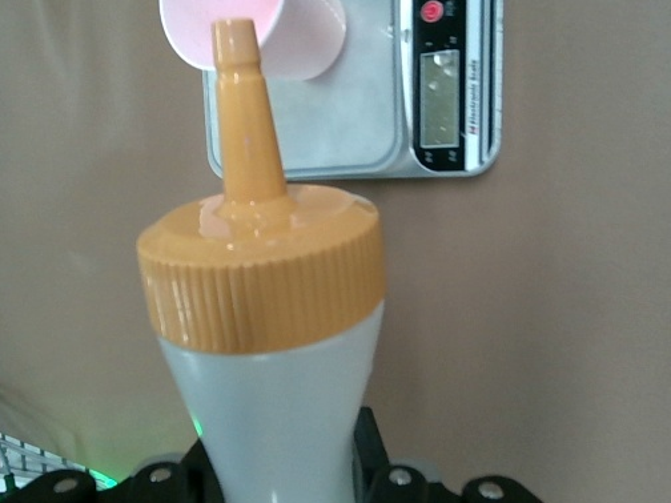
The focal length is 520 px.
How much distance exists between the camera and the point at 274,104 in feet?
1.108

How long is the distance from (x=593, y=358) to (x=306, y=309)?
0.858 ft

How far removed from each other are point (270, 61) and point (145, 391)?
35.6cm

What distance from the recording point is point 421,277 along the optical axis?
344 millimetres

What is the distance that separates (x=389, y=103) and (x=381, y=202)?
0.072 meters

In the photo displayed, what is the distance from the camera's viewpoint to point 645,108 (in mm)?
273

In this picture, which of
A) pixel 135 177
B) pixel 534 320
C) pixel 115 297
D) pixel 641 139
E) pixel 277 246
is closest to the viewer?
pixel 277 246

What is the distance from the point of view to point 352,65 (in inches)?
12.19

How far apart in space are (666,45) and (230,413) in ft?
0.943

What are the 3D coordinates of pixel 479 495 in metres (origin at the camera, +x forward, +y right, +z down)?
(0.108, 0.030, 0.051)

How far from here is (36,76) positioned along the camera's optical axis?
1.652 ft

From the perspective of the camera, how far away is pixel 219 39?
0.327 feet

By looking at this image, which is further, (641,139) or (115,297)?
(115,297)

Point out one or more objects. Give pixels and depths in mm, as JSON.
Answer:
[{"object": "sauce bottle", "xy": [270, 391], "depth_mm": 105}]

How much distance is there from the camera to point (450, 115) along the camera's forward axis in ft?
0.988

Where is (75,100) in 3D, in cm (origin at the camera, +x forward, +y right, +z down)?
(48.2, -24.6, -14.3)

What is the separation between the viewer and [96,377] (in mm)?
521

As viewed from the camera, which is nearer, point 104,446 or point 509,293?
point 509,293
